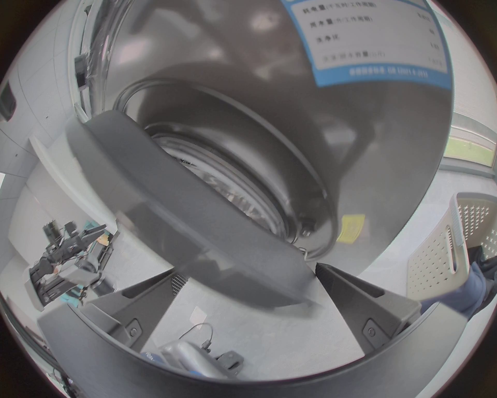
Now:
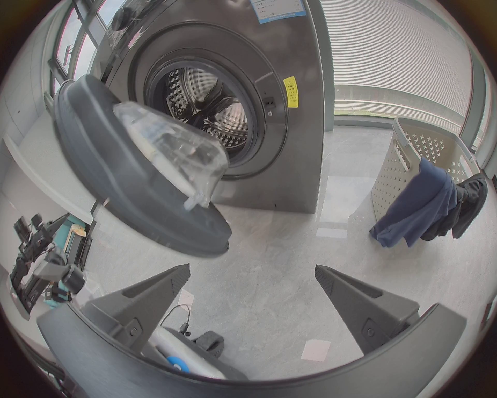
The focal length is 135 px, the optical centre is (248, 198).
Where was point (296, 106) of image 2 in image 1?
[350, 242]
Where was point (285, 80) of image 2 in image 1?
[346, 216]
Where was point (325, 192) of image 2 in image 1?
hidden
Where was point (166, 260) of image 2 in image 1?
[180, 298]
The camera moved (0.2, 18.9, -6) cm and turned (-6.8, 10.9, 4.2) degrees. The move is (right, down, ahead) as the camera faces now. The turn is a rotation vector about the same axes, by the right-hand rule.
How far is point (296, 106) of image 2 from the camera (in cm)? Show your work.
Same point in image 1: (350, 242)
Lens distortion: too large to triangulate
Depth ≈ 20.5 cm
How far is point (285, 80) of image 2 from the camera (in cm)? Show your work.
Same point in image 1: (346, 216)
Lens distortion: too large to triangulate
Depth ≈ 17.1 cm
